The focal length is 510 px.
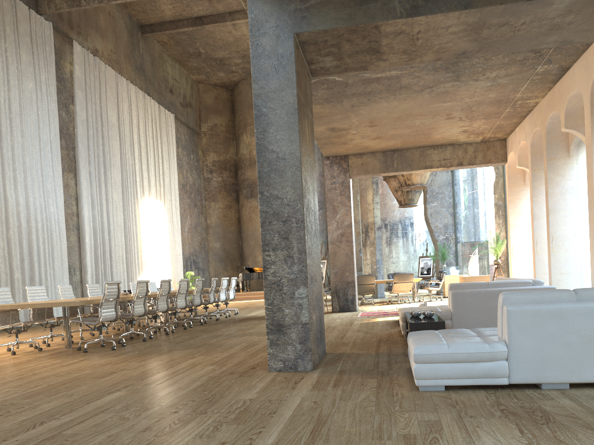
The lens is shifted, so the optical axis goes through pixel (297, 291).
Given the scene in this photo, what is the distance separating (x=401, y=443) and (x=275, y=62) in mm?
3825

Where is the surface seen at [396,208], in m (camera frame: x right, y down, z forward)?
(4.96, -4.15, 25.44)

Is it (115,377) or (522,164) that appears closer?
(115,377)

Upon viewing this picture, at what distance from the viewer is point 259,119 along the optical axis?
498cm

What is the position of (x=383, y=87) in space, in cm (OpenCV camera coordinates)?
(137, -323, 806)

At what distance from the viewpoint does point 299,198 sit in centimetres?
494

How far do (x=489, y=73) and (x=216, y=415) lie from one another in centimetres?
688

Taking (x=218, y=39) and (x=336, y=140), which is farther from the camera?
(x=218, y=39)

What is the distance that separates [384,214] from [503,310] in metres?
22.2

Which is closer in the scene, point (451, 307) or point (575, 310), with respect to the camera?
point (575, 310)

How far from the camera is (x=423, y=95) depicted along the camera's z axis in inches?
336

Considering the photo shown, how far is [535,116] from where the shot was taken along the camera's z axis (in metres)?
9.52

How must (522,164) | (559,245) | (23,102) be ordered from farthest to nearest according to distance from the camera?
(23,102) > (522,164) > (559,245)

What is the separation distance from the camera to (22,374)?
573cm

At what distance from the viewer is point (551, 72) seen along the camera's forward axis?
7.81 metres

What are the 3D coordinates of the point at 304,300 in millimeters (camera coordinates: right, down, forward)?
(76, 89, 4968)

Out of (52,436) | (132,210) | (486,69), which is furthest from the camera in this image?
(132,210)

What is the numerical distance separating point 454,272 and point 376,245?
9054mm

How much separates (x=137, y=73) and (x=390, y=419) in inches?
819

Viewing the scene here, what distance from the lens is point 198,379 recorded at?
4.84 metres

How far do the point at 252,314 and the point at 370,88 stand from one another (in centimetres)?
706

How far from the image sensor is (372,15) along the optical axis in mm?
4760

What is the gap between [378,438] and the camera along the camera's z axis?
282cm
